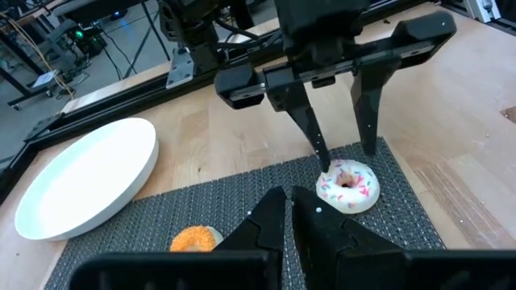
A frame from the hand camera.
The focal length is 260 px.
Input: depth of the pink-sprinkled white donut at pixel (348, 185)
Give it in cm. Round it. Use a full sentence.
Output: In camera coordinates, the pink-sprinkled white donut at pixel (348, 185) has a depth of 22 centimetres.
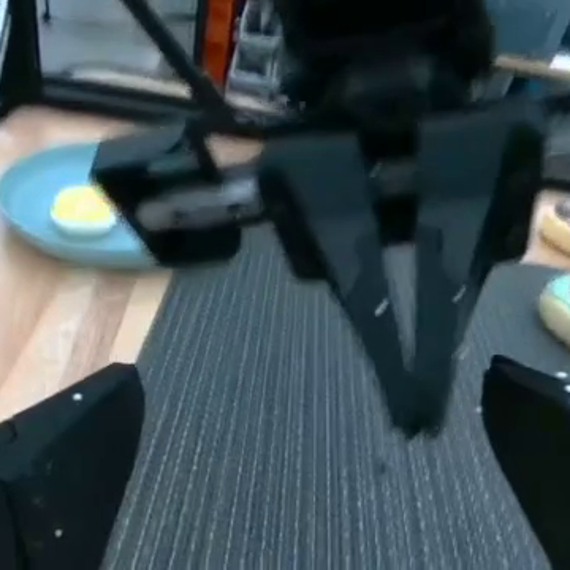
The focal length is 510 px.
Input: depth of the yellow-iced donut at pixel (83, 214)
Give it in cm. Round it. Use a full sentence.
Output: In camera coordinates, the yellow-iced donut at pixel (83, 214) has a depth of 37 centimetres.
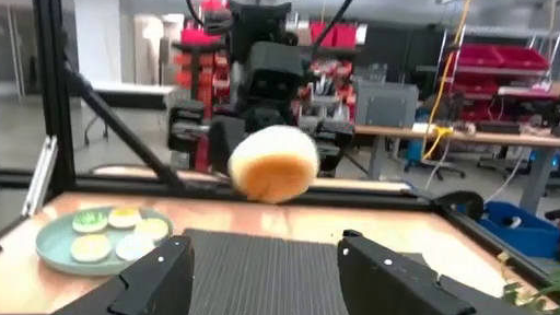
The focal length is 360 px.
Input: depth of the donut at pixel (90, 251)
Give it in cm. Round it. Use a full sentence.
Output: In camera coordinates, the donut at pixel (90, 251) has a depth of 45 centimetres.
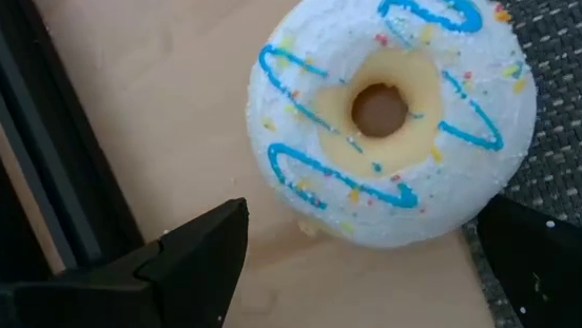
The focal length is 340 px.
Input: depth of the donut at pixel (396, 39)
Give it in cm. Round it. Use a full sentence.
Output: In camera coordinates, the donut at pixel (396, 39) has a depth of 9 centimetres.
